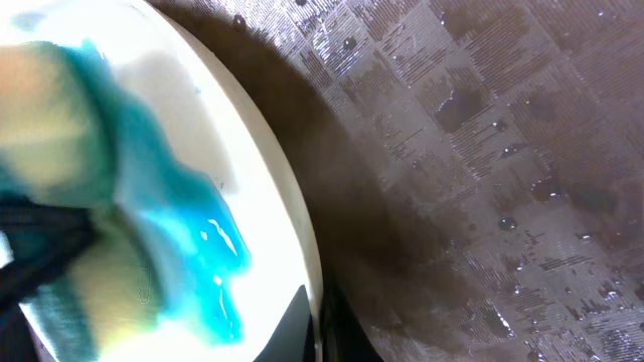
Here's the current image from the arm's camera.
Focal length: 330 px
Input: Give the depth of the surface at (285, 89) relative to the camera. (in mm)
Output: 86 millimetres.
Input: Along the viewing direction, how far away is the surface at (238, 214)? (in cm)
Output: 10.4 centimetres.
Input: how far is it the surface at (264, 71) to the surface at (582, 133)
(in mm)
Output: 73 millimetres.
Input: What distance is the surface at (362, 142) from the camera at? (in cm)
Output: 8.0 centimetres.
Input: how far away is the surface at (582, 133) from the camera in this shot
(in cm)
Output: 6.1 centimetres.
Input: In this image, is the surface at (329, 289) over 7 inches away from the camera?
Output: No.
